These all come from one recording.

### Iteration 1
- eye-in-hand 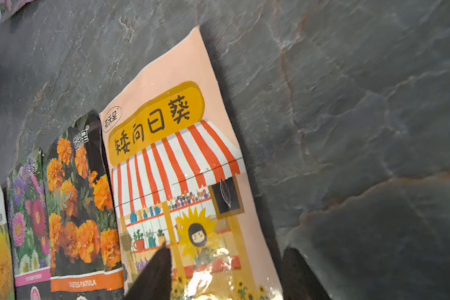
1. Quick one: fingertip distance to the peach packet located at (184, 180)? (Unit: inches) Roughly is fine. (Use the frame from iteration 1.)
2

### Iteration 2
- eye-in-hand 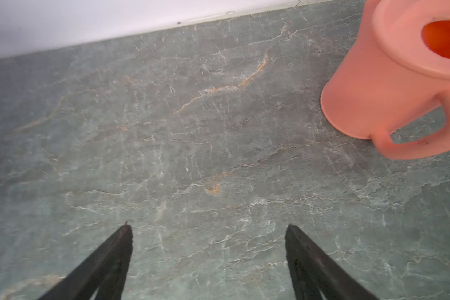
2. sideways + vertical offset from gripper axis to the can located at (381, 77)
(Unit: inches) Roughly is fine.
6 to the right, then 2 up
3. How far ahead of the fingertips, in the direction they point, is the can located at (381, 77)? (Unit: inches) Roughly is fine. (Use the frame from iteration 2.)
4
